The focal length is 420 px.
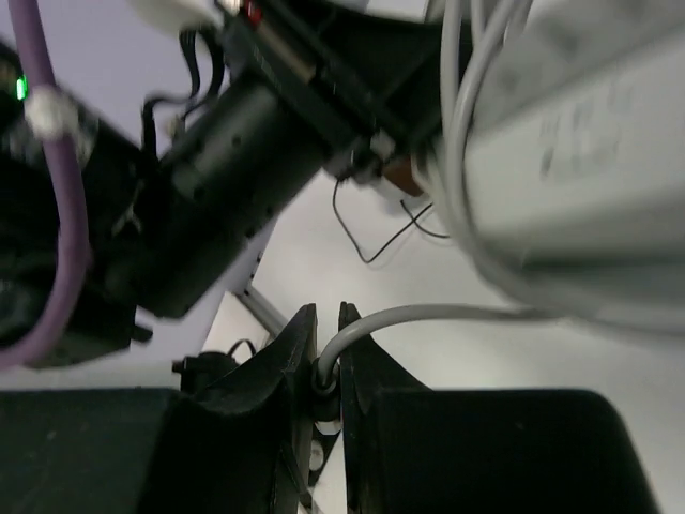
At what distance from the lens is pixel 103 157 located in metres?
0.142

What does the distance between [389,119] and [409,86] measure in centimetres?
2.2

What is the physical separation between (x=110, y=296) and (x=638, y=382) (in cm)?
29.0

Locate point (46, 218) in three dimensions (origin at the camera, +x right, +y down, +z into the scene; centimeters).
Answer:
(-9.6, -1.3, 13.5)

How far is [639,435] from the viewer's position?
24.6 centimetres

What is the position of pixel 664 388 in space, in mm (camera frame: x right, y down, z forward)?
(186, 74, 243)

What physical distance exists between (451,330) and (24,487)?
1.180ft

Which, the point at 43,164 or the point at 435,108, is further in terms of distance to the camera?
the point at 435,108

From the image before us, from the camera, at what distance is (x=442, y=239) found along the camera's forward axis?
15.82 inches

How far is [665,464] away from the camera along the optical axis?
234 millimetres

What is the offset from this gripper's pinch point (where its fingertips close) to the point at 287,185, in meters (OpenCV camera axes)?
(-0.019, -0.051, 0.030)

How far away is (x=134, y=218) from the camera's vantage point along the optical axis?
15.7 centimetres

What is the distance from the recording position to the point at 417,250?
0.423 meters

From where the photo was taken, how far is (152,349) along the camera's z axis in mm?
698

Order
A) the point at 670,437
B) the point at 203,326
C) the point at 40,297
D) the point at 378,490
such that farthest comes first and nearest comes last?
the point at 203,326 → the point at 670,437 → the point at 40,297 → the point at 378,490

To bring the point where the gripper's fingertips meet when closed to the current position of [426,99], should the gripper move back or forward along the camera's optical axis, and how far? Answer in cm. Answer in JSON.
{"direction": "forward", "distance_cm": 2.9}

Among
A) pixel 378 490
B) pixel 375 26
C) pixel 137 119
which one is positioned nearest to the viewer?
pixel 378 490

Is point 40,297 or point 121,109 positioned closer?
point 40,297

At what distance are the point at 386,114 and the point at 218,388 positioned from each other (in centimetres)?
12.6

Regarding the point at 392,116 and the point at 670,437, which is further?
the point at 670,437

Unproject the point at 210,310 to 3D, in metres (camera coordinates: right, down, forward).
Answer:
(-0.232, 0.086, 0.730)

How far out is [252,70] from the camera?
6.19 inches

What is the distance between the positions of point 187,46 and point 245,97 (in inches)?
1.38

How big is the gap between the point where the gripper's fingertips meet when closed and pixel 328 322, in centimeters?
36.0

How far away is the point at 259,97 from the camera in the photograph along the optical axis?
16.0 cm

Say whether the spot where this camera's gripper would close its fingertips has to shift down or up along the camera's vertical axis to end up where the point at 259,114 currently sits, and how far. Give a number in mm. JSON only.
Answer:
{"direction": "up", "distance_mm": 75}

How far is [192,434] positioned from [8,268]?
151mm
